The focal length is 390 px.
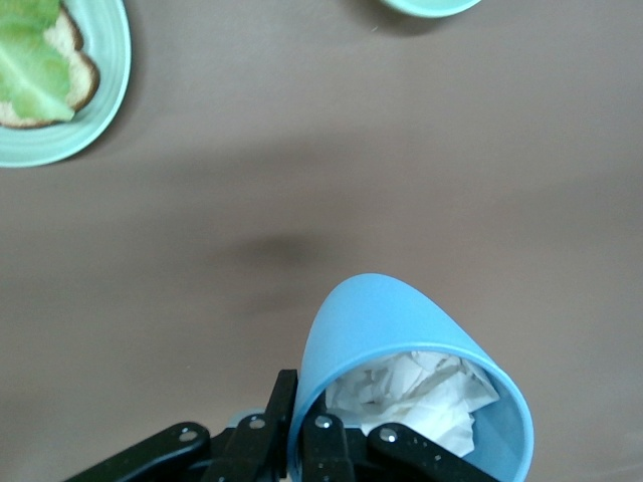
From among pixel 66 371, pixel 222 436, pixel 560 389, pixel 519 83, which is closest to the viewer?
pixel 222 436

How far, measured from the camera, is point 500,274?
45.5cm

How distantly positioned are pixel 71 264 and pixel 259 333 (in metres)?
0.196

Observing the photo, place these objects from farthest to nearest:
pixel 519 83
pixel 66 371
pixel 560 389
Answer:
pixel 560 389
pixel 66 371
pixel 519 83

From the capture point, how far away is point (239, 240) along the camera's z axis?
38.6 centimetres

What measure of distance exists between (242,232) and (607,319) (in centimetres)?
48.6

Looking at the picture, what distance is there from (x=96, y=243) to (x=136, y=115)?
125mm

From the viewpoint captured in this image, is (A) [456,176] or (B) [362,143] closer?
(B) [362,143]

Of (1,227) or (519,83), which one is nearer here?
(1,227)

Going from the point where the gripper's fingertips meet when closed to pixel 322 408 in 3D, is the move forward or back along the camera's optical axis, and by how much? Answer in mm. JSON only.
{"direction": "back", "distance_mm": 32}

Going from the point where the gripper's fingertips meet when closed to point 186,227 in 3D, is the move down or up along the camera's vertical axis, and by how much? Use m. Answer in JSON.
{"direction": "up", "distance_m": 0.079}

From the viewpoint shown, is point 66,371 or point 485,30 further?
point 66,371

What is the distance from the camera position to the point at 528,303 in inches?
18.84

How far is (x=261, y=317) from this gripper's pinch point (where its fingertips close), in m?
0.264

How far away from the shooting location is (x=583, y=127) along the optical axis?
0.406 metres

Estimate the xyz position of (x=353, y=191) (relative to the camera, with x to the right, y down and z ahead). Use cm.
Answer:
(2.8, -5.4, 38.8)

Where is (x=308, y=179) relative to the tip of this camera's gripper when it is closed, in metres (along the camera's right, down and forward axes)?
(-0.005, -0.126, 0.211)

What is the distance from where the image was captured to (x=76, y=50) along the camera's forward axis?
0.959 ft

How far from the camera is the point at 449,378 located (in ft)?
0.501

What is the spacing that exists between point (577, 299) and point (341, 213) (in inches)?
13.18

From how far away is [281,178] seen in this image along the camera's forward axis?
37.1cm

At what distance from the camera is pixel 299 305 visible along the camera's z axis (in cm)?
42.3

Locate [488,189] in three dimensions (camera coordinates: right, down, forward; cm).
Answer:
(17.5, -5.9, 41.3)

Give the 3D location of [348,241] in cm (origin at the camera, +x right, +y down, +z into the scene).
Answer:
(2.4, -0.4, 40.6)

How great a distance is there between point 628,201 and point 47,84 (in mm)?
584

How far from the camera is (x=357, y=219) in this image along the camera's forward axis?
15.73 inches

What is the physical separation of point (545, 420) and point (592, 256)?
10.17 inches
